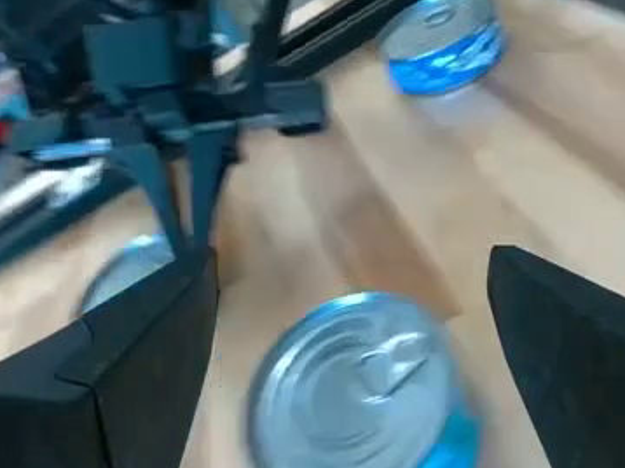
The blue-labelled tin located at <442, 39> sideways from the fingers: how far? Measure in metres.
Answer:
0.077 m to the right
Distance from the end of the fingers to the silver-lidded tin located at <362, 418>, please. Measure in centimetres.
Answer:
About 10.9 cm
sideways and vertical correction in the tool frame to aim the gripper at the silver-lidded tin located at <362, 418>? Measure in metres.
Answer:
0.008 m to the right, 0.091 m down
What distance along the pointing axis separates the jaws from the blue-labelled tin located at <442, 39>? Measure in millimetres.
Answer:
About 287 mm
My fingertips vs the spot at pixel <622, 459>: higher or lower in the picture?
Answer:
Higher
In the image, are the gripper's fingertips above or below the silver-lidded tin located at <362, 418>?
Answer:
Above
